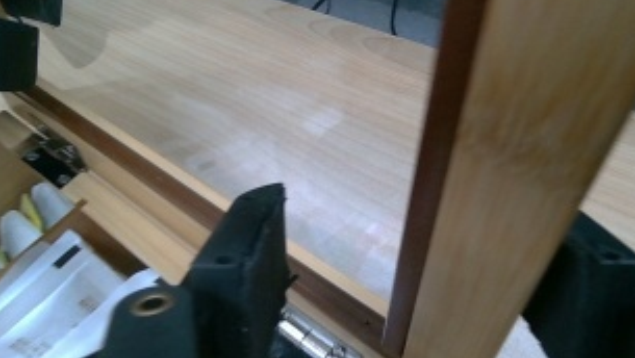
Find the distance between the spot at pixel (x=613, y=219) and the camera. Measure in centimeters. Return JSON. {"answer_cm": 21.2}
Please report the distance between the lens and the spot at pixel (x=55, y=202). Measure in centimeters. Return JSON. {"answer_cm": 21.0}
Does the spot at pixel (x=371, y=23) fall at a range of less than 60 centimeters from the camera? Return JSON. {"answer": false}
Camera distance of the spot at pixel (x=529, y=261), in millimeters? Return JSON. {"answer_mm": 60}
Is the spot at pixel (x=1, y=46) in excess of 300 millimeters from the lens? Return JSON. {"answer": false}
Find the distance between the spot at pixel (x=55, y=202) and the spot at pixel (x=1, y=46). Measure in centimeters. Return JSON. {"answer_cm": 8.1}
